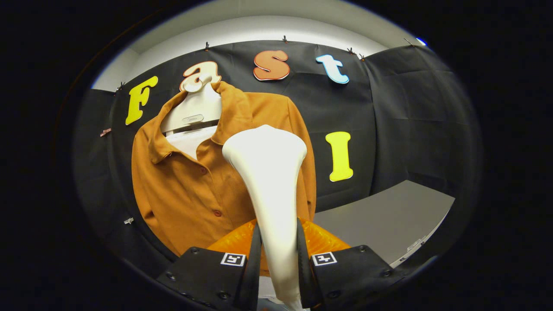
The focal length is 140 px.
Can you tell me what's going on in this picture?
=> A gripper is holding a white object with a wide, flared top in front of an orange-brown collared garment. The garment hangs against a black cloth backdrop decorated with colourful letters, and a grey surface is visible to the right.
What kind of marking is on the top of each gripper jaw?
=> a square black-and-white pattern
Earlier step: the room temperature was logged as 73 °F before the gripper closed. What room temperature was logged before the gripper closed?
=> The room temperature was logged as 73 °F.
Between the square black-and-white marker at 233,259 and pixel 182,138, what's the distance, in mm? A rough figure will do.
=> Around 244mm.
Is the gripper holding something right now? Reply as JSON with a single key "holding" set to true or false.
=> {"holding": true}
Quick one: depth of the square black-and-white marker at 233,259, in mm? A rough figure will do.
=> Around 61mm.
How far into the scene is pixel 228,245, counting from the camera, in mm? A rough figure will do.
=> Around 83mm.
